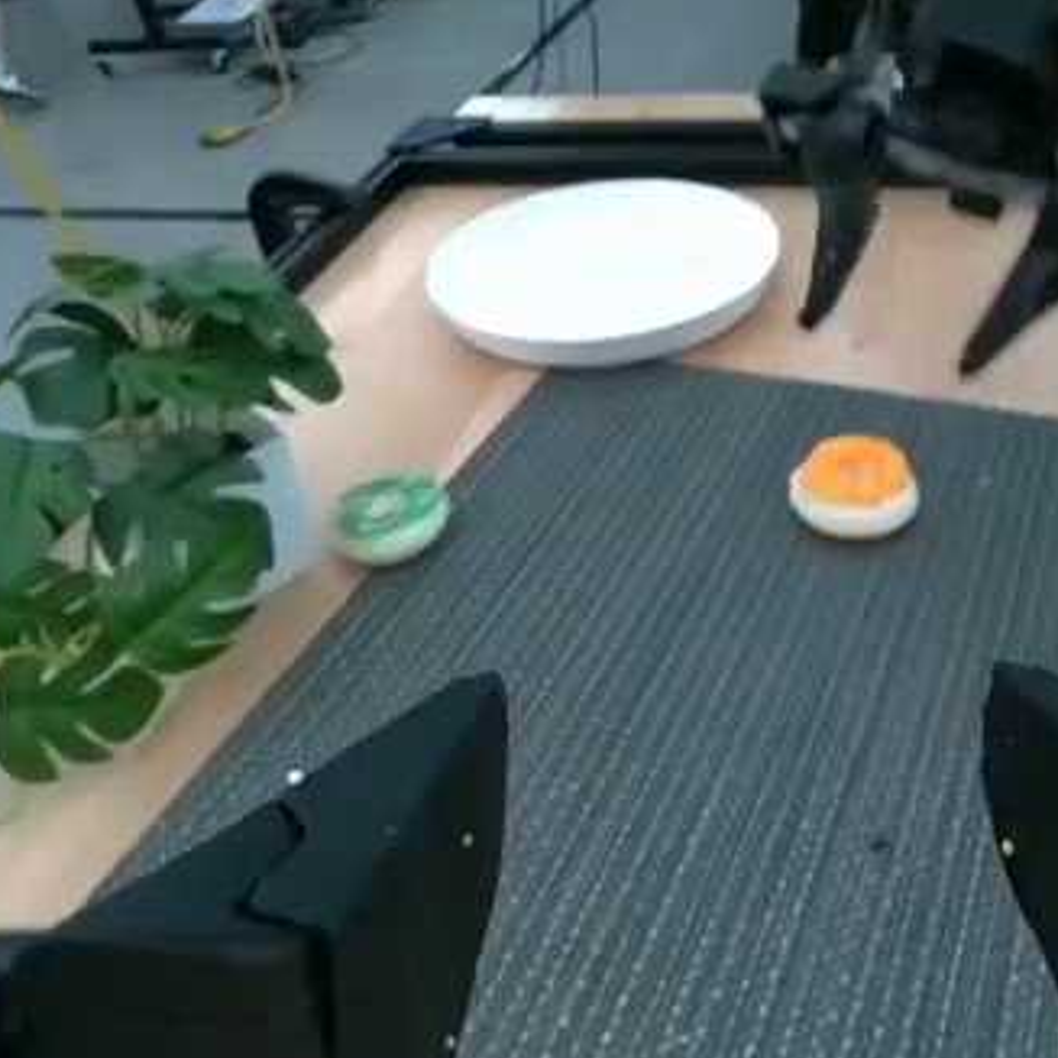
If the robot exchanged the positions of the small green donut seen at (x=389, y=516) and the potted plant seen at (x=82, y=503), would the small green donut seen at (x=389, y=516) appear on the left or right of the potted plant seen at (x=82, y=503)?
left
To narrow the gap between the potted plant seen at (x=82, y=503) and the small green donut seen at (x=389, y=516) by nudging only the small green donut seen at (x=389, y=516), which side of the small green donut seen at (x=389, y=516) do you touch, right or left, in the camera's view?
right
